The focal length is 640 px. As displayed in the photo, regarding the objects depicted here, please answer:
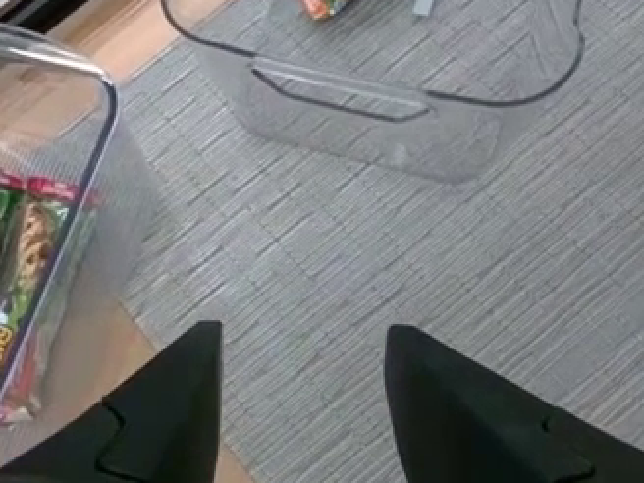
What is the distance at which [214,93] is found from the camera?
0.369 metres

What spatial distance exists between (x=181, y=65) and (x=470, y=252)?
0.199 m

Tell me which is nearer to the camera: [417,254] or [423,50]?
[417,254]

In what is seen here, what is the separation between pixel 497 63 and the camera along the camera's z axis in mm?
360

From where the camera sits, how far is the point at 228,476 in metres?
0.309

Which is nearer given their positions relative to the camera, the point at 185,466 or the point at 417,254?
the point at 185,466

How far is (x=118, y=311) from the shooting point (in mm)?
335

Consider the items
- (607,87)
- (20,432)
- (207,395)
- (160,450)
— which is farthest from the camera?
(607,87)

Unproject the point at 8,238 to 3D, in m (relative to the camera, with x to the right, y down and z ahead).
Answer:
(-0.172, -0.002, 0.333)

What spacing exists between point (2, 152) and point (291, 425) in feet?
0.777

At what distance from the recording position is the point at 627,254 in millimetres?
327

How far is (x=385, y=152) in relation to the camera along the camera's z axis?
1.151ft

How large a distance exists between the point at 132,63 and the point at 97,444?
0.355m

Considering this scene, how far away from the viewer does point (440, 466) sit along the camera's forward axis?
8.5cm

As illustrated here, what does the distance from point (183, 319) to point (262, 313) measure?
0.139 ft

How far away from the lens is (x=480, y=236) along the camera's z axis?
0.334m

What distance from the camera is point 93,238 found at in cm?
34.6

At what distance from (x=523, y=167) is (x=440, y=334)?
9.8 cm

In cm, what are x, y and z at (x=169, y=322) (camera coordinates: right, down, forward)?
(-8.2, 4.3, 33.2)

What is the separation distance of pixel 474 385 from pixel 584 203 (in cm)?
27.8

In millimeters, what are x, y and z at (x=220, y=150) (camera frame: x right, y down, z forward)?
(-58, -52, 359)

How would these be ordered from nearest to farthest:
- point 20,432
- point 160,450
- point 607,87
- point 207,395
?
point 160,450 < point 207,395 < point 20,432 < point 607,87

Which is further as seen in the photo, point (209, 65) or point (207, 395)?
point (209, 65)
